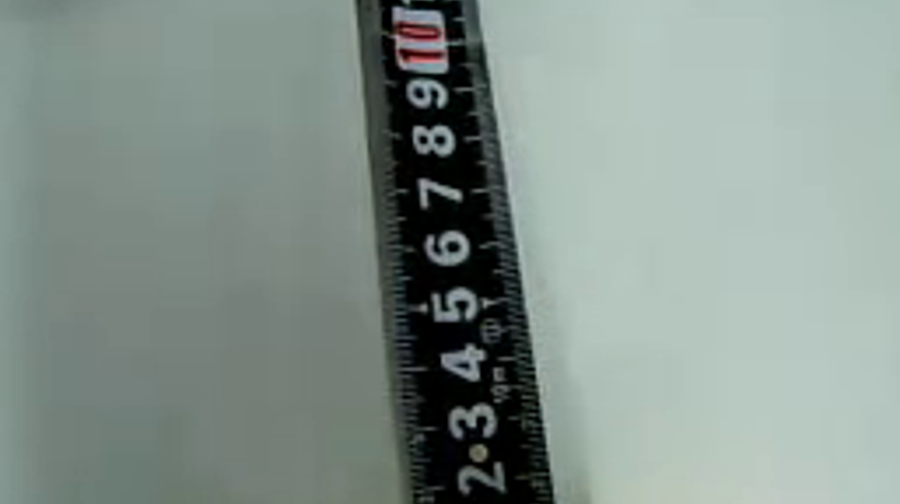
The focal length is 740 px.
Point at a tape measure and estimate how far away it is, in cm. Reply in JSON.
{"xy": [481, 502], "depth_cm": 10.9}
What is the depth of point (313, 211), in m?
0.140
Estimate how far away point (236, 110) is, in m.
0.146
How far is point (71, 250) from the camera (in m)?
0.140
